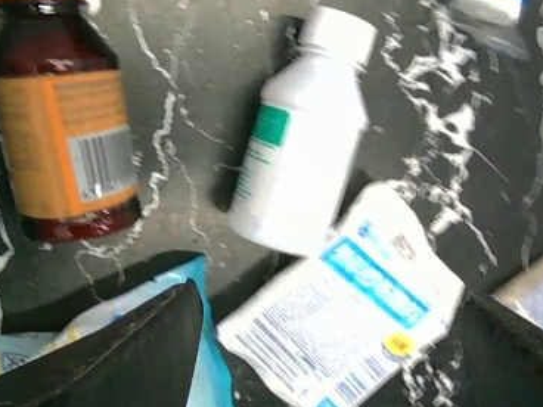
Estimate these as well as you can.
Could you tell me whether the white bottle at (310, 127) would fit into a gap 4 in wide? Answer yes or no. yes
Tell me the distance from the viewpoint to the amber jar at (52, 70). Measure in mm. 188 mm
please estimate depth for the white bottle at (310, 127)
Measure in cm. 23.0 cm
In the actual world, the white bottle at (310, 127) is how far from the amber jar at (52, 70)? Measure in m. 0.094 m
